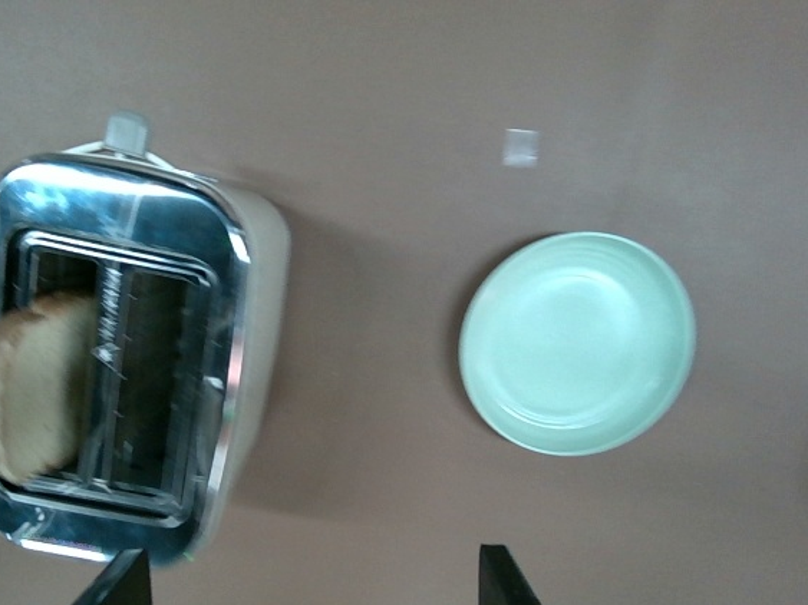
How far should the end effector advance along its axis to be level with the mint-green plate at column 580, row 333? Give it in centimeters. Number only.

33.3

Robot self-check: advance 6 cm in gripper direction; still short of the bread slice? Return a boolean.

true

What's the camera's distance to the toaster? Give it in centimeters. Number only.

30.2

Gripper needs to face the mint-green plate. What's the shift across and up/down? Give it in centimeters. Number only. Positive means left and down.

-21.1, -4.8

In the wrist camera image, what side-to-side and up-down translation aligns the tool tip with the bread slice? Give it in centimeters. Number only. Use signs: + is left and down.

16.4, -3.8

gripper to the toaster: go left or go right?

left

